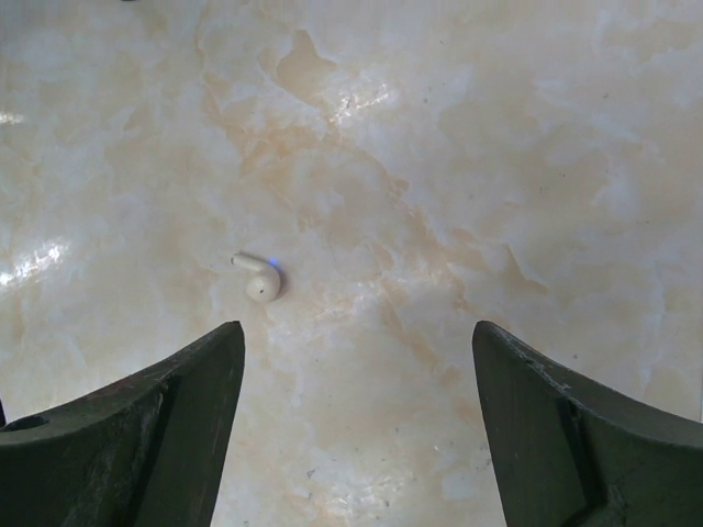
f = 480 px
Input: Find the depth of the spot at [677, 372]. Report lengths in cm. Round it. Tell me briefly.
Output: The spot at [677, 372] appears at a camera distance of 19 cm.
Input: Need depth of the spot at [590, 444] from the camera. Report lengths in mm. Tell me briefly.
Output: The camera is separated from the spot at [590, 444] by 71 mm.
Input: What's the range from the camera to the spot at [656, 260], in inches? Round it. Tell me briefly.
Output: Relative to the camera, the spot at [656, 260] sits at a depth of 8 in.
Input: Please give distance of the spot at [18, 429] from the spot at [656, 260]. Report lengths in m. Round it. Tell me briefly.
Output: From the spot at [18, 429] to the spot at [656, 260] it is 0.22 m.
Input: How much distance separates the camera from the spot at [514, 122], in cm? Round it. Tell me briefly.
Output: The spot at [514, 122] has a depth from the camera of 22 cm.
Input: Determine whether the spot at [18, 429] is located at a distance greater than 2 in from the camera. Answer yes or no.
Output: Yes.
